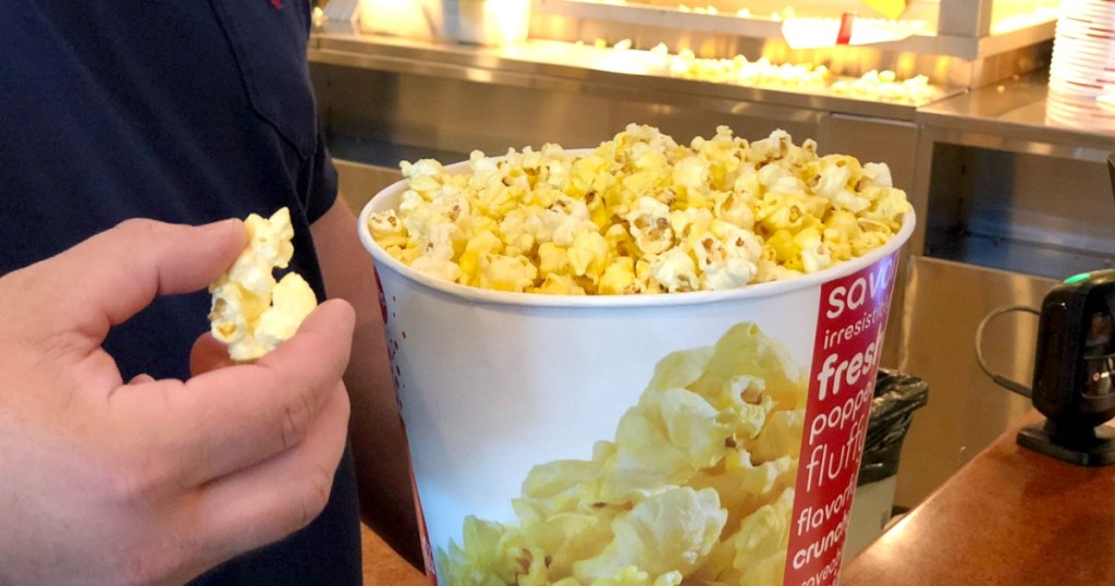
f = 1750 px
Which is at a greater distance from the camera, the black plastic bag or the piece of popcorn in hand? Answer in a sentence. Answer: The black plastic bag is the more distant one.
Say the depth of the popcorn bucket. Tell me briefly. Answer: About 66.7 centimetres.
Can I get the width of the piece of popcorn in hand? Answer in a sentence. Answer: It's about 3.8 centimetres across.
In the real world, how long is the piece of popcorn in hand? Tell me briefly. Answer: 5.6 centimetres end to end.
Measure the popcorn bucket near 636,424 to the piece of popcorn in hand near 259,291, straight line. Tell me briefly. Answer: Around 15.1 centimetres.
